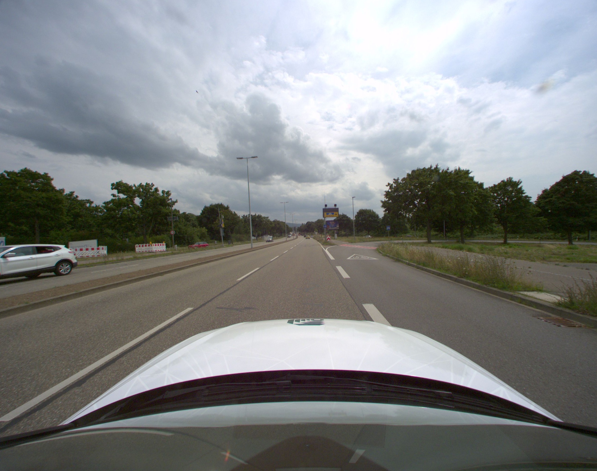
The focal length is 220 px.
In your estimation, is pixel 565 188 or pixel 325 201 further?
pixel 565 188

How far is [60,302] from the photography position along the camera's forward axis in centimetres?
536

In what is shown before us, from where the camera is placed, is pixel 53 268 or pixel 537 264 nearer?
pixel 537 264

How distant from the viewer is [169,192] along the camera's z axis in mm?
39315

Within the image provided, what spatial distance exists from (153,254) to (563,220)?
66.8m

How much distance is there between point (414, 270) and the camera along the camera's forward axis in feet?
30.0

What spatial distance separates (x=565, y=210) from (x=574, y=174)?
21.9ft

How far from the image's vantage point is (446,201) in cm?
3366

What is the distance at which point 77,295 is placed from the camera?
228 inches

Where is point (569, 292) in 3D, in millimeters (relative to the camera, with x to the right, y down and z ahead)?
(5001, 1078, 4187)

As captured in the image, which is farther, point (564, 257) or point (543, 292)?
point (564, 257)

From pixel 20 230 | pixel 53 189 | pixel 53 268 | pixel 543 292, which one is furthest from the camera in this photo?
pixel 20 230

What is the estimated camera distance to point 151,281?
7729 millimetres

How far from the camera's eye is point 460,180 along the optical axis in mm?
32603

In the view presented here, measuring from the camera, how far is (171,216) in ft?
130

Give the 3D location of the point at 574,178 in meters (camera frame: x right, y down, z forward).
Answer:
(49.80, -10.12, 40.88)

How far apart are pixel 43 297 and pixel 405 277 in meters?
10.1

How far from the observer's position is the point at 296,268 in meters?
10.3

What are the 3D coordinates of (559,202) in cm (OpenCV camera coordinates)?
(4706, -572, 4096)

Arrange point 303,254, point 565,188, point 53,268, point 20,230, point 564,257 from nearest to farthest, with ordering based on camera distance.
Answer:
point 564,257
point 53,268
point 303,254
point 20,230
point 565,188

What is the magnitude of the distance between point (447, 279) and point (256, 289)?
245 inches

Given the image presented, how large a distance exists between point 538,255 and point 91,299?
55.4 feet

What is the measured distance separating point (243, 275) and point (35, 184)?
4150 centimetres
